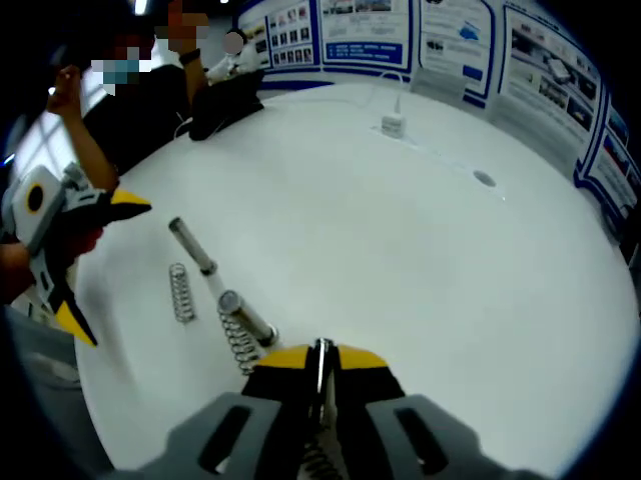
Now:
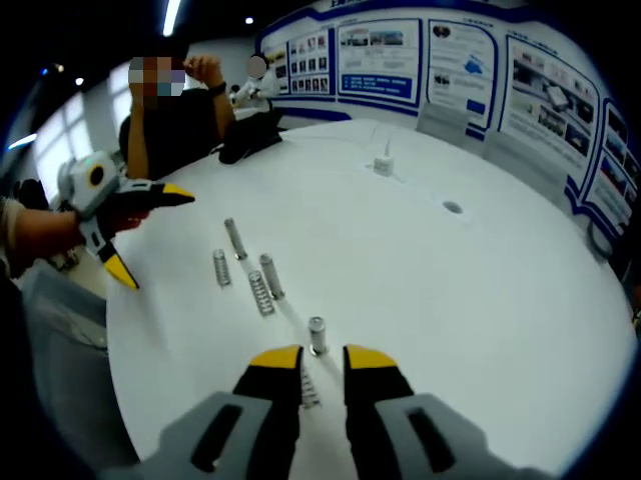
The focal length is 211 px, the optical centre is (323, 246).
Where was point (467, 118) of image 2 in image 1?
[463, 84]
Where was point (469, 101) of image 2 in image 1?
[465, 67]
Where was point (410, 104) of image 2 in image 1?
[401, 70]
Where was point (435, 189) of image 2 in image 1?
[459, 156]
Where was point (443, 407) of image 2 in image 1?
on the gripper
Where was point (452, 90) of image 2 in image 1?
[446, 56]
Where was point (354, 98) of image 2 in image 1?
[340, 66]
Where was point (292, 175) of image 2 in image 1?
[278, 143]
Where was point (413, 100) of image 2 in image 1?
[404, 66]
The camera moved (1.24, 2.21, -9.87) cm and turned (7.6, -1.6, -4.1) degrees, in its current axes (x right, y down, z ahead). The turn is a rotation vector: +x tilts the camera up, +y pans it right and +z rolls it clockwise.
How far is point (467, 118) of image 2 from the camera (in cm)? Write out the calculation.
In image 1: (463, 84)
Lens distortion: too large to triangulate
Depth ≈ 118.2 cm
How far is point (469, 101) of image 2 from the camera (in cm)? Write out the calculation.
In image 1: (465, 67)
Lens distortion: too large to triangulate
Depth ≈ 118.2 cm
